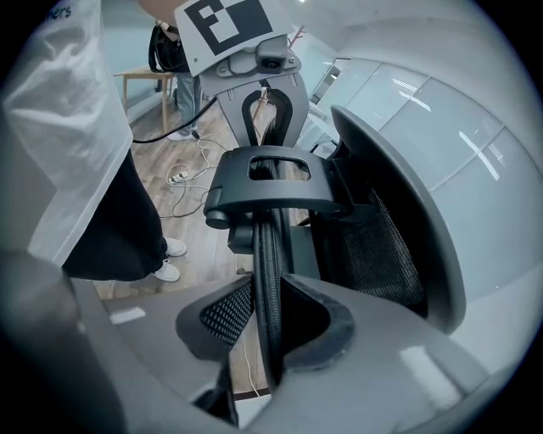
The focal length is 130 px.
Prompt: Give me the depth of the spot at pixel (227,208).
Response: 0.104 metres

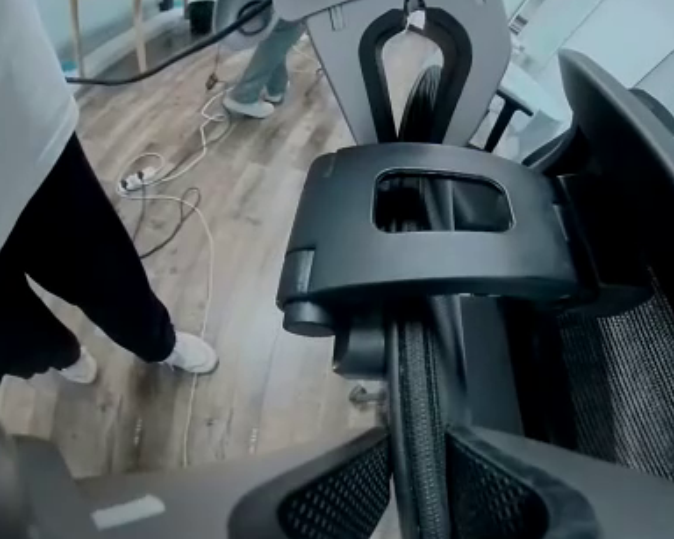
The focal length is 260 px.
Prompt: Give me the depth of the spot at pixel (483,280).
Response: 0.090 metres

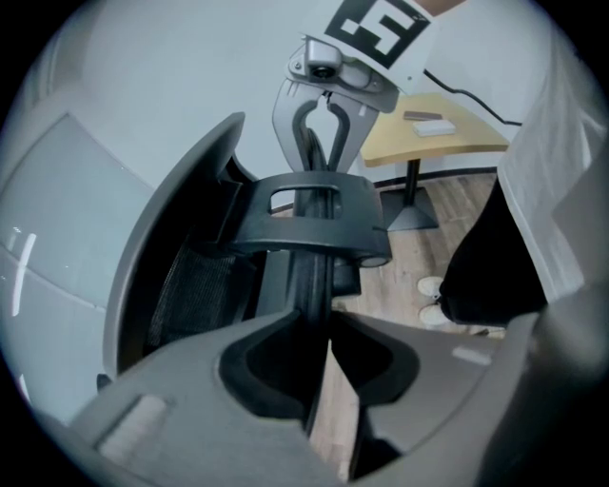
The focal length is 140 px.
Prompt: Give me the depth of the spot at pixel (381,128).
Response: 0.405 metres

